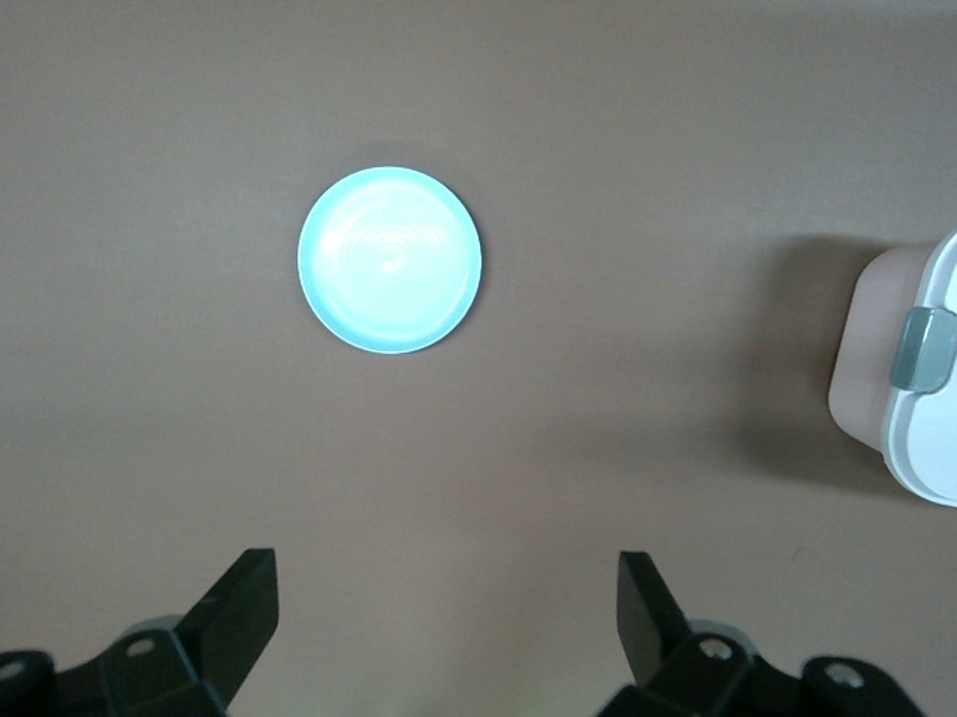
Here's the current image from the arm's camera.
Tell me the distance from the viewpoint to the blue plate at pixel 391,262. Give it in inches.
23.2 in or so.
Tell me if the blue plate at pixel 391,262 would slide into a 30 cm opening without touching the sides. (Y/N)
Y
